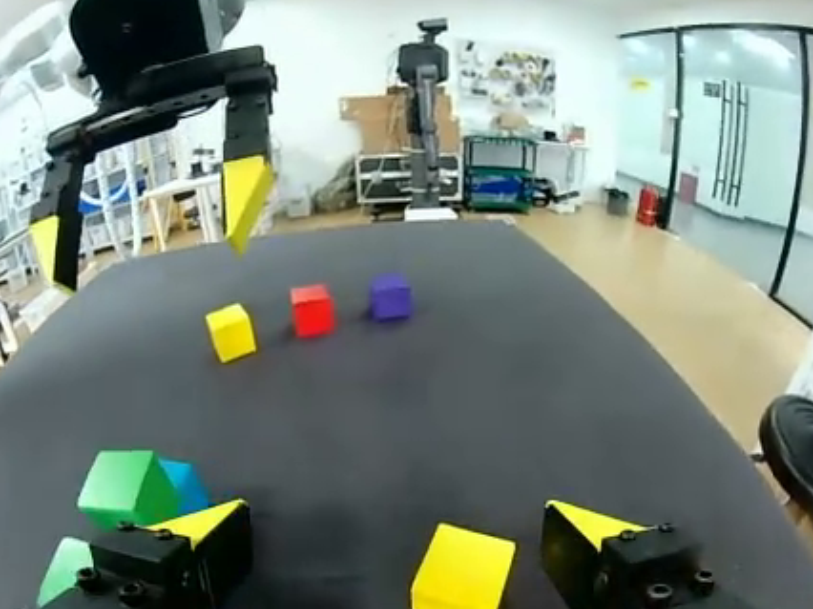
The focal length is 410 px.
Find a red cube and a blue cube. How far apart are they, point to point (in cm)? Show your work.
Red cube: pixel (312, 302), depth ≈ 30.7 cm
Blue cube: pixel (193, 499), depth ≈ 16.5 cm
Difference across the image ≈ 11.6 cm
Depth difference = 30.7 - 16.5 = 14.2 cm
Total distance = sqrt(difference across the image^2 + depth difference^2) = sqrt(11.6^2 + 14.2^2) = 18.3 cm
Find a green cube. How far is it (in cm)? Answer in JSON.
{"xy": [128, 489], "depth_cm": 11.7}
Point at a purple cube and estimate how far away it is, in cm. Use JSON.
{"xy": [388, 293], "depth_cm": 32.6}
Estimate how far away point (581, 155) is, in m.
3.90
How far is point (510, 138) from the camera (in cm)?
362.8
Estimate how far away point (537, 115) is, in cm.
380.3
